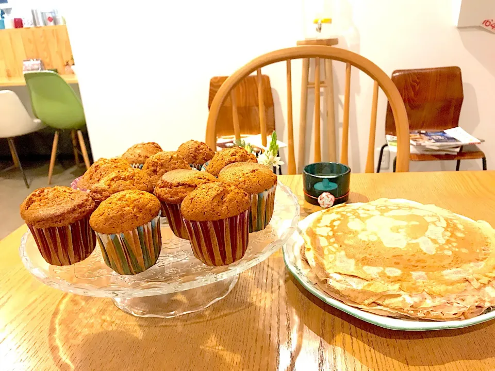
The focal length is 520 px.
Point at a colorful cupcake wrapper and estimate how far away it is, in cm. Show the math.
Pixel: (65, 242)
Endpoints: (36, 244), (96, 240)
Size in the image = sqrt((96 - 36)**2 + (244 - 240)**2) = 60 px
True size ~ 6.0 cm
Distance = focal length * true size / size in the image = 520 * 6.0 / 60 = 52.0 cm
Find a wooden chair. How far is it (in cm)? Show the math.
Pixel: (319, 54)
Endpoints: (220, 87), (406, 115)
Size in the image = sqrt((406 - 220)**2 + (115 - 87)**2) = 188 px
True size ~ 34.8 cm
Distance = focal length * true size / size in the image = 520 * 34.8 / 188 = 96.3 cm
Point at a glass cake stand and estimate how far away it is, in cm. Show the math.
Pixel: (169, 270)
Endpoints: (39, 280), (293, 231)
Size in the image = sqrt((293 - 39)**2 + (280 - 231)**2) = 259 px
True size ~ 26.6 cm
Distance = focal length * true size / size in the image = 520 * 26.6 / 259 = 53.4 cm
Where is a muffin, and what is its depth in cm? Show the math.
Pixel: (128, 231)
Endpoints: (126, 190), (130, 274)
Size in the image = sqrt((130 - 126)**2 + (274 - 190)**2) = 84 px
True size ~ 8.3 cm
Distance = focal length * true size / size in the image = 520 * 8.3 / 84 = 51.4 cm
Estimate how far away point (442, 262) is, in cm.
51.6
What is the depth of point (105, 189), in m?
0.556
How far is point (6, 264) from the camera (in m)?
0.632
